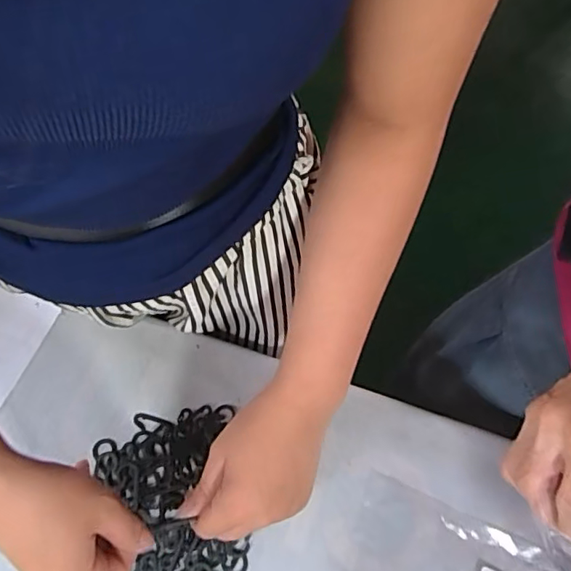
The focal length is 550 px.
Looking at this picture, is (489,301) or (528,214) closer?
(489,301)

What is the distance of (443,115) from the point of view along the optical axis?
30.6cm

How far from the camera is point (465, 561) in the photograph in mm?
420

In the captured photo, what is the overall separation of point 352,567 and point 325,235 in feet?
0.83

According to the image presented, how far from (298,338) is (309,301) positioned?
2.4 centimetres

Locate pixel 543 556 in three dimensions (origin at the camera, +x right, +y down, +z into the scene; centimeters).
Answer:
(19.2, 20.2, 42.1)

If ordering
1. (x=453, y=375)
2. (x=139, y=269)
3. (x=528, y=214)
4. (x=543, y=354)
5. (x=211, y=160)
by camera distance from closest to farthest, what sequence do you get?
(x=211, y=160) → (x=139, y=269) → (x=543, y=354) → (x=453, y=375) → (x=528, y=214)

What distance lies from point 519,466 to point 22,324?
404mm

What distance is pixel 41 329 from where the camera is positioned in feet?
1.58

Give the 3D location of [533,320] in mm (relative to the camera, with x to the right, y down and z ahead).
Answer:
(216, 30, 484)

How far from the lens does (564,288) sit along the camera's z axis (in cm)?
42.4

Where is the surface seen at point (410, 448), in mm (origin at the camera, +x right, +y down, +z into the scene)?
(101, 132, 454)

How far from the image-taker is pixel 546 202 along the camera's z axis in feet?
5.64

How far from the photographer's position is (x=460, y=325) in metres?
0.65

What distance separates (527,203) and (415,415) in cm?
150.0

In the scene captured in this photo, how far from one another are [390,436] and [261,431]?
15.6 centimetres

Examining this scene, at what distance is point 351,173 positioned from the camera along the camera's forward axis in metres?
0.32

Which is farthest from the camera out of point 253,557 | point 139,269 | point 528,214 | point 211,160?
point 528,214

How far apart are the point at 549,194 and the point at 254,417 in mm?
1654

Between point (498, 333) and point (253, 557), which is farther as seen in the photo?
point (498, 333)

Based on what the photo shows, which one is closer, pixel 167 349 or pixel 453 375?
pixel 167 349

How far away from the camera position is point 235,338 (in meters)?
0.52

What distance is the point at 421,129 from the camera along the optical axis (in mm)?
303
